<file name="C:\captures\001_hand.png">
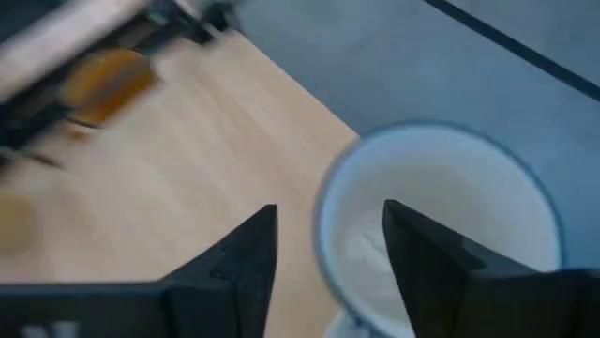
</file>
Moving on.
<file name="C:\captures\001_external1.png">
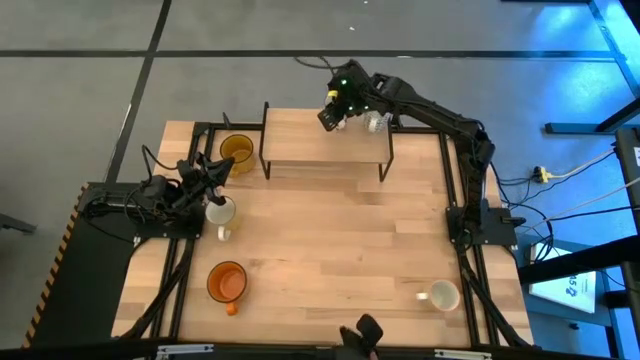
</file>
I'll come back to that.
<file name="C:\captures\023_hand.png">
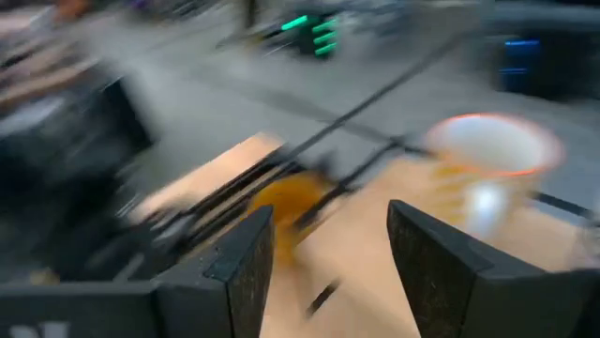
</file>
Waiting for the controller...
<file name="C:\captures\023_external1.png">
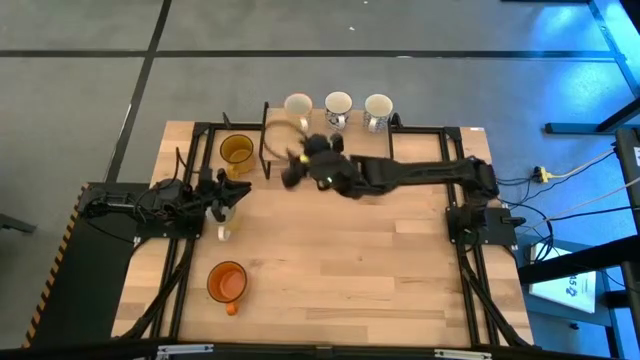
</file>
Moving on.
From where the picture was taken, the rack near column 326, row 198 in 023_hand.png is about 18.2 in away.
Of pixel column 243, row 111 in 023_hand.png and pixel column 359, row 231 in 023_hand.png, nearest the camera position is pixel column 359, row 231 in 023_hand.png.
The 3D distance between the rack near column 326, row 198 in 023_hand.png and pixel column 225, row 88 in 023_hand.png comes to 114.1 in.
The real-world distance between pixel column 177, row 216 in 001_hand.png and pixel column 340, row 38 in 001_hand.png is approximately 52.6 in.
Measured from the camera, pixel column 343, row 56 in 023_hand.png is 133.8 in away.
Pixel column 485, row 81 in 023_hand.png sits 102.5 in from the camera.
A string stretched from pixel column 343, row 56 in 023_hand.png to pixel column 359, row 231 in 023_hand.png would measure 133.1 in.
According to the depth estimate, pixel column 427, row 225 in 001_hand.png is 3.5 in from the camera.
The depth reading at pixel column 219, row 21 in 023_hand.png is 194.6 in.
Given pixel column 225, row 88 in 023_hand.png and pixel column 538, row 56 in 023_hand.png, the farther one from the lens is pixel column 225, row 88 in 023_hand.png.
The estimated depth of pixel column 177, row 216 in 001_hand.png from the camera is 9.3 in.
